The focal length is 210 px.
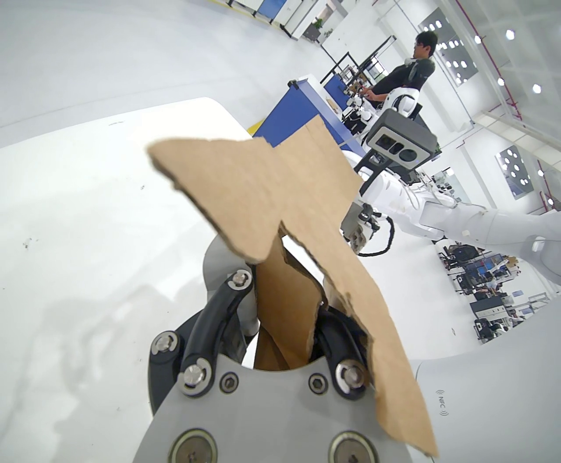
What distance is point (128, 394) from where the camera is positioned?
22.9 centimetres

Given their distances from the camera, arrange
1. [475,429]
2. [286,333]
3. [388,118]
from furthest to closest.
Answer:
1. [475,429]
2. [388,118]
3. [286,333]

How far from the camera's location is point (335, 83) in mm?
2495

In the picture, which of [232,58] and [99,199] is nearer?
[99,199]

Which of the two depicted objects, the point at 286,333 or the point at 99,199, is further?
the point at 99,199

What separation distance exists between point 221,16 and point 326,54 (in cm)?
367.5

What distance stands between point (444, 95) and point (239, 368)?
25.424ft

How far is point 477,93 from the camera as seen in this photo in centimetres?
479.5

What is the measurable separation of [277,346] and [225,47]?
3.715 meters

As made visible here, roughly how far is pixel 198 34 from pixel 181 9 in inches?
20.24

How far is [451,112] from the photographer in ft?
17.074

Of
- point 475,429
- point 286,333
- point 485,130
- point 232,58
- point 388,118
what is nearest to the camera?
point 286,333

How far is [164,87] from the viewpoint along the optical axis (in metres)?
1.575

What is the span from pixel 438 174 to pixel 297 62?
4649 mm

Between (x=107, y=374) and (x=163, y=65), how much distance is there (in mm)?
2295

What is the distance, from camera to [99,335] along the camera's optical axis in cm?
23.7

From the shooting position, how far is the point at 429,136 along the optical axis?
0.706ft

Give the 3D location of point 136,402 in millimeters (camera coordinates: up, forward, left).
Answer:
(-194, 230, 160)

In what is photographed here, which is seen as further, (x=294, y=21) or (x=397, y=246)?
(x=294, y=21)

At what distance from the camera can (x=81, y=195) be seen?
28.9 cm

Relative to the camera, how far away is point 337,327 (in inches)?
3.04

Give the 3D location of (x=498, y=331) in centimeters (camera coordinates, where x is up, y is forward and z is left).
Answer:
(-213.5, 429.7, -510.3)

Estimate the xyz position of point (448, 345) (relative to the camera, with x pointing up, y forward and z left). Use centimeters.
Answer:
(-176.8, 321.7, -285.2)
